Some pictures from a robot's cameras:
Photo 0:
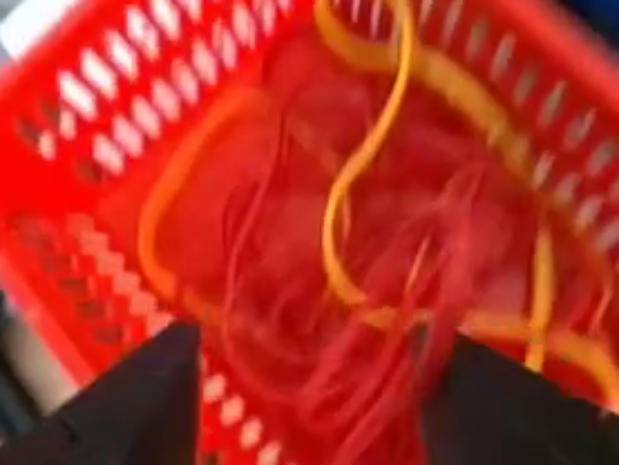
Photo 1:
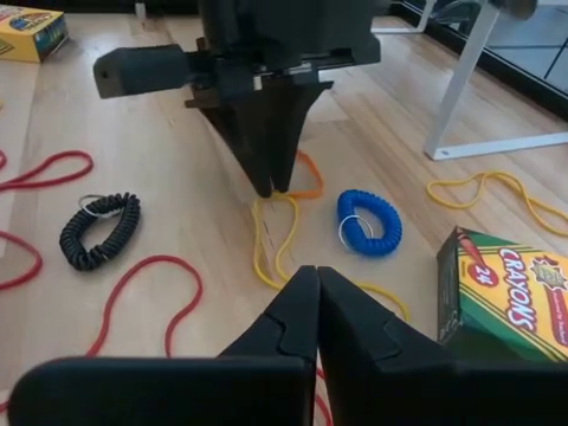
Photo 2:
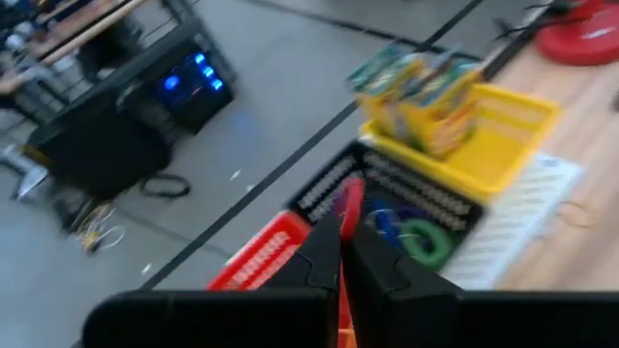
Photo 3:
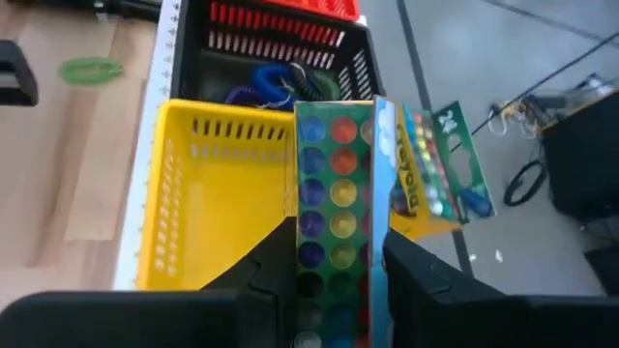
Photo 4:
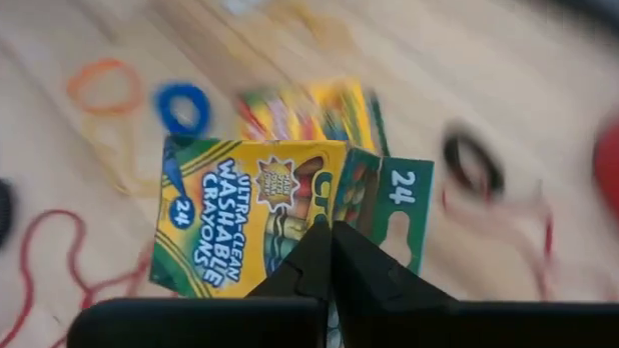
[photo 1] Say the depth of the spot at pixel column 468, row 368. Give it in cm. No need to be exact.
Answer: roughly 3 cm
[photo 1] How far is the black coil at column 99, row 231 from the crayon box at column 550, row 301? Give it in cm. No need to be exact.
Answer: roughly 25 cm
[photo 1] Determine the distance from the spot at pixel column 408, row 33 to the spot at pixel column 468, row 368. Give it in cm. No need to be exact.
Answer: roughly 65 cm
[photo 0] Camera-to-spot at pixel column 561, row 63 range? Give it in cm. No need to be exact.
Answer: roughly 14 cm
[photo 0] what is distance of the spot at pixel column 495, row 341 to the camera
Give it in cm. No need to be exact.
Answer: roughly 17 cm
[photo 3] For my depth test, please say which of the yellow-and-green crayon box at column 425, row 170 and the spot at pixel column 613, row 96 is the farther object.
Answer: the spot at pixel column 613, row 96
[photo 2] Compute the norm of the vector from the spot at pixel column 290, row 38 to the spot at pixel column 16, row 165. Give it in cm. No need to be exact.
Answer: roughly 256 cm
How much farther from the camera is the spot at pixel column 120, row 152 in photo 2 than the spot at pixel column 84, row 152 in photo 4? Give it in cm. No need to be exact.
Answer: 179 cm
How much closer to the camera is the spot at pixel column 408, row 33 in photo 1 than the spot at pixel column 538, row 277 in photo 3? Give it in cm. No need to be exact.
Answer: 102 cm
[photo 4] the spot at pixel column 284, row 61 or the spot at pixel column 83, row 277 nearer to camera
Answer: the spot at pixel column 83, row 277
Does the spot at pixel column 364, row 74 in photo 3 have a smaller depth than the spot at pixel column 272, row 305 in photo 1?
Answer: nope
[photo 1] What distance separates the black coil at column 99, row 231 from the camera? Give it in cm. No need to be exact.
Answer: roughly 23 cm
